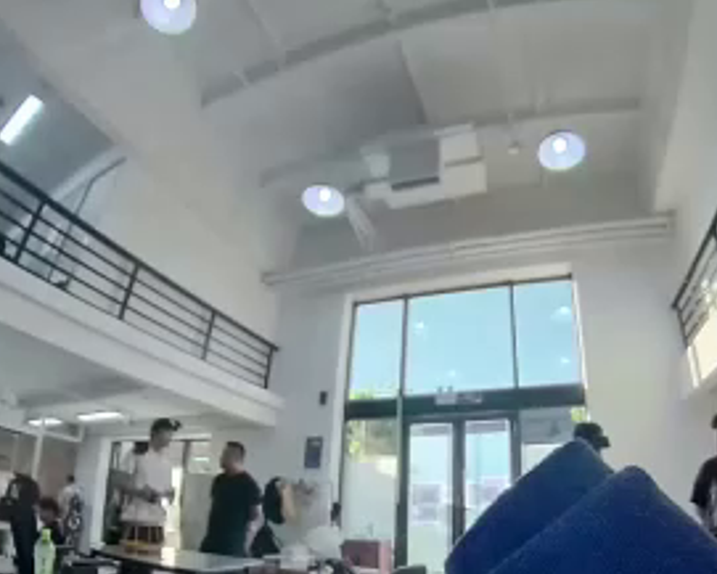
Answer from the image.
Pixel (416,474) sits 4.90 meters from the camera.
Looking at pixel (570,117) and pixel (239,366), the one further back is pixel (239,366).
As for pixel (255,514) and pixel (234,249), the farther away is pixel (234,249).
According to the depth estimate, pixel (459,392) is 5.19 meters from the camera.
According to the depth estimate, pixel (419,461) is 4.98 meters from the camera.
